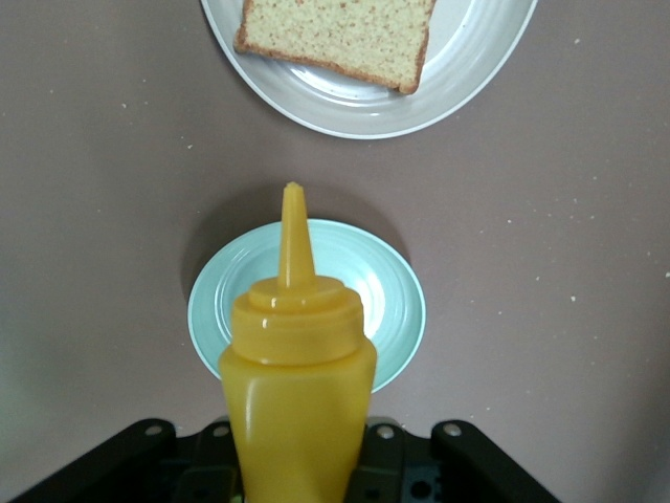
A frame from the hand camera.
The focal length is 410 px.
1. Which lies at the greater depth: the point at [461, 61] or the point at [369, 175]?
Of the point at [461, 61] and the point at [369, 175], the more remote from the camera is the point at [369, 175].
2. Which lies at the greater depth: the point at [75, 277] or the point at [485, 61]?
Of the point at [75, 277] and the point at [485, 61], the more remote from the camera is the point at [75, 277].
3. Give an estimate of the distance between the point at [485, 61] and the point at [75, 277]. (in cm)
The distance of the point at [485, 61] from the point at [75, 277] is about 35.2 cm.
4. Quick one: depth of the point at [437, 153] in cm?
Looking through the camera, the point at [437, 153] is about 30.5 cm away.
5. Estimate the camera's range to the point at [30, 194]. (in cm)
Along the camera's viewing axis, the point at [30, 194] is 30.0 cm out.
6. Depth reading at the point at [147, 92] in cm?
The point at [147, 92] appears at a camera distance of 27.2 cm.
